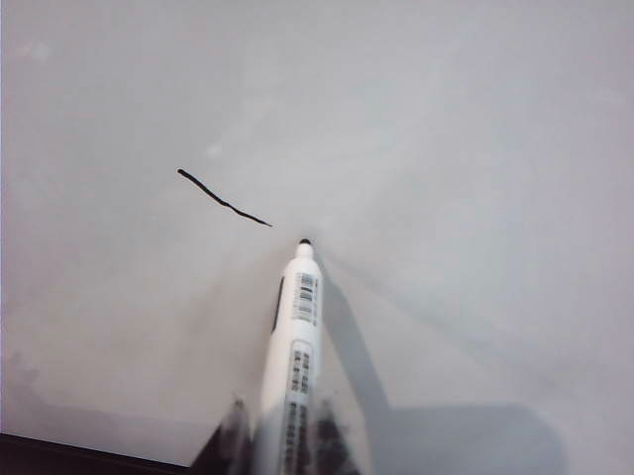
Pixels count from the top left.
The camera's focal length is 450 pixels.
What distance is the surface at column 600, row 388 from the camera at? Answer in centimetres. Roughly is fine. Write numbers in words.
Seventeen centimetres.
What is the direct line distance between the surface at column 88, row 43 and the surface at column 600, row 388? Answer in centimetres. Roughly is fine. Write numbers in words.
Twenty-three centimetres.
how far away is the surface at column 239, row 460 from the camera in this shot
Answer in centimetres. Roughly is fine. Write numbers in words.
Nine centimetres.
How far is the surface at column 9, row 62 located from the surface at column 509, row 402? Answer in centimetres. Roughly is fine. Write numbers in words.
Twenty-five centimetres.
